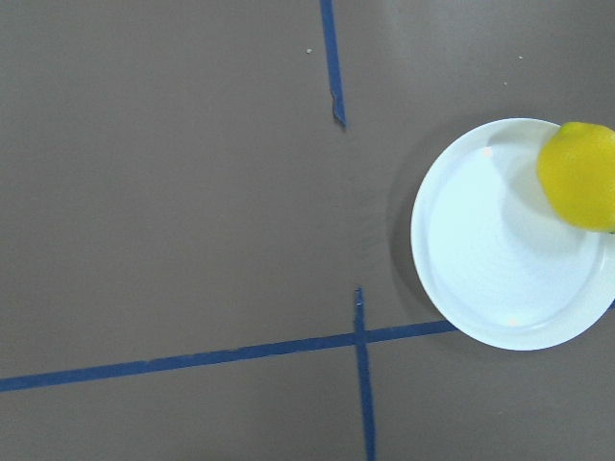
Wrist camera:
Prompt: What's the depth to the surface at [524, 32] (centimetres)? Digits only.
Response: 40.4

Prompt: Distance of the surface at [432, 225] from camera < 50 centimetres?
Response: yes

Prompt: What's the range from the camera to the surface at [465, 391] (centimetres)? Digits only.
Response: 37.8

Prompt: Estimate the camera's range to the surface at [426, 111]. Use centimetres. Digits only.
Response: 39.1

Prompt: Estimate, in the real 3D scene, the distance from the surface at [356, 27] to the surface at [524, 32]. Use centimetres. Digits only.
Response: 15.5

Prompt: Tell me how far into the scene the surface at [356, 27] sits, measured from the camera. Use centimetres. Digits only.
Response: 39.0

